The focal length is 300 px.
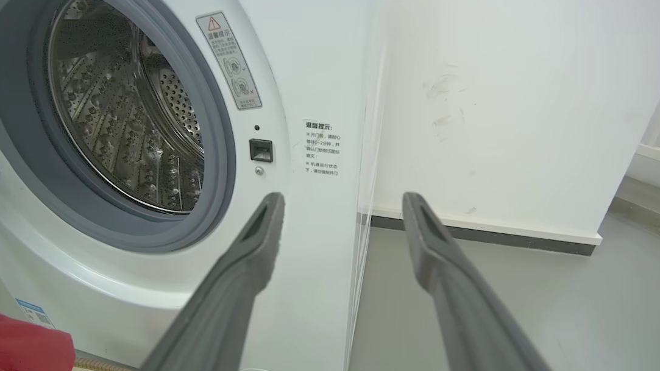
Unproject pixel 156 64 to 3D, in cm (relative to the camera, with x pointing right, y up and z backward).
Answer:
(-38.4, 26.7, -66.4)

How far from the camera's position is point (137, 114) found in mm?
651

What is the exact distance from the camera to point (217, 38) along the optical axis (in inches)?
10.10

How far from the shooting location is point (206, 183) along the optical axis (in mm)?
326

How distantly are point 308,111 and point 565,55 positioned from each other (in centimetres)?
77.0

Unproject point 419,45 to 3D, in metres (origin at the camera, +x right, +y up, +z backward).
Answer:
(0.229, 0.359, -0.758)

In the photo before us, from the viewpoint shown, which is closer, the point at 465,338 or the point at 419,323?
the point at 465,338

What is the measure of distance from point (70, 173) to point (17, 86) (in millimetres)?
130

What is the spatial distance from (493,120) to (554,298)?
490mm

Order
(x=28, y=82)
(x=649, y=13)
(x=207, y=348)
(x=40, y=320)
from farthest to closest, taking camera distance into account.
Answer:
(x=649, y=13), (x=40, y=320), (x=28, y=82), (x=207, y=348)

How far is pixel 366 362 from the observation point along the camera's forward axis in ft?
1.957

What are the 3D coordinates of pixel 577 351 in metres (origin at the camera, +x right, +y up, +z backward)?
(0.536, -0.360, -0.610)

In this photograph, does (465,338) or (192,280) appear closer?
(465,338)

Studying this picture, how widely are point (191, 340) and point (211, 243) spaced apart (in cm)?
33.9

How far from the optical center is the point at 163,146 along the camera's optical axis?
2.211ft

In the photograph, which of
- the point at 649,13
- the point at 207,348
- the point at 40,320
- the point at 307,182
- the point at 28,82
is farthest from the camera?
the point at 649,13

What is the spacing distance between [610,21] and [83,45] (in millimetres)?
1064

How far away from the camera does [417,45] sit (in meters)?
0.759

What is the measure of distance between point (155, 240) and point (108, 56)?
433 mm

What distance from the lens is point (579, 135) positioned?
0.747 m

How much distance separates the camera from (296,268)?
33.3 centimetres

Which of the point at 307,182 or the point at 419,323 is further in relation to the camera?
the point at 419,323

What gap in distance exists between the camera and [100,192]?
46.9 centimetres
